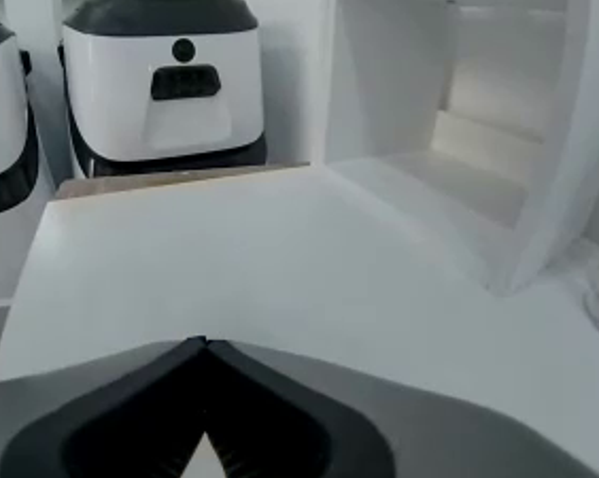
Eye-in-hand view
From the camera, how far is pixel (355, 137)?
17.3 in
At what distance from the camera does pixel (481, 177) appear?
17.7 in
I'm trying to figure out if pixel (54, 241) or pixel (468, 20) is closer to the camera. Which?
Pixel (54, 241)
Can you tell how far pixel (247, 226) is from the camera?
12.4 in
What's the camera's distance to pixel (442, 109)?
20.0 in
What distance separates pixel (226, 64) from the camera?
26.1 in
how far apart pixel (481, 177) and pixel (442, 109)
5.4 in
